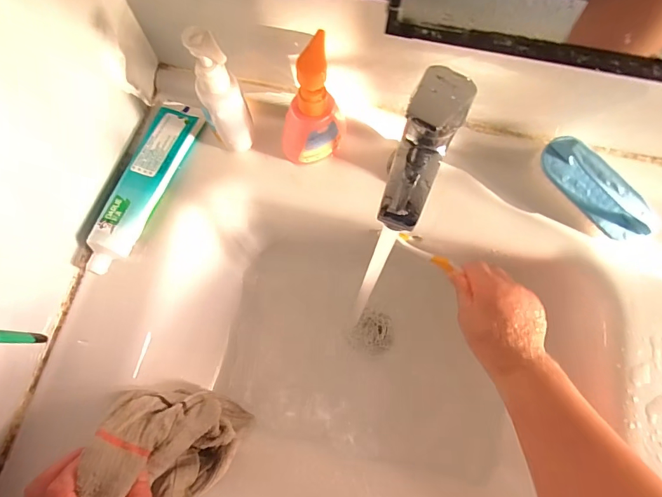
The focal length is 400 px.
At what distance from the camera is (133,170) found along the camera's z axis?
403 mm

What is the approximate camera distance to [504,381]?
1.171 feet

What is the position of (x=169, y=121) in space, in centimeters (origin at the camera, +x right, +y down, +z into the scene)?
(-17.4, -13.8, 43.2)

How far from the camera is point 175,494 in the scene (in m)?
0.336

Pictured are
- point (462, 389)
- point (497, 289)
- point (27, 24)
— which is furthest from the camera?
point (462, 389)

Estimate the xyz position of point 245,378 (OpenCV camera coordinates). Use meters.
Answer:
(-0.103, 0.157, 0.483)

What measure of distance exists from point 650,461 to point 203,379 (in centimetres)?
44.5

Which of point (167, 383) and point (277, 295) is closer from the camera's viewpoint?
point (167, 383)

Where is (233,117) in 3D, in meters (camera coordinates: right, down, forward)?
(-0.094, -0.127, 0.386)

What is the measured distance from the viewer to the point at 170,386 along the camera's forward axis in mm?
425

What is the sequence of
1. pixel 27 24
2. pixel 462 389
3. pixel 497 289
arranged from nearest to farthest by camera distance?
pixel 27 24 → pixel 497 289 → pixel 462 389

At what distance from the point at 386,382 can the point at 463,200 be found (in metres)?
0.235

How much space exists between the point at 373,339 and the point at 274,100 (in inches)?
11.96

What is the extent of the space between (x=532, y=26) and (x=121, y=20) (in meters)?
0.488

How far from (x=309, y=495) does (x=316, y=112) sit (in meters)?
0.358

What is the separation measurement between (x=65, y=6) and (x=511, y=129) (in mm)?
426

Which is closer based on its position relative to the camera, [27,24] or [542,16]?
[27,24]

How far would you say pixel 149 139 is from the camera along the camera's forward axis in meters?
0.421

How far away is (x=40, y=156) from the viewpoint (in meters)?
0.318

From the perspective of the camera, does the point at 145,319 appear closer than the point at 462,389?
Yes

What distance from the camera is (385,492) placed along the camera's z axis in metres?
0.402

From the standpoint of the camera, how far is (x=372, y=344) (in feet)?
1.617

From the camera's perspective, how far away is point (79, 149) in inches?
14.18
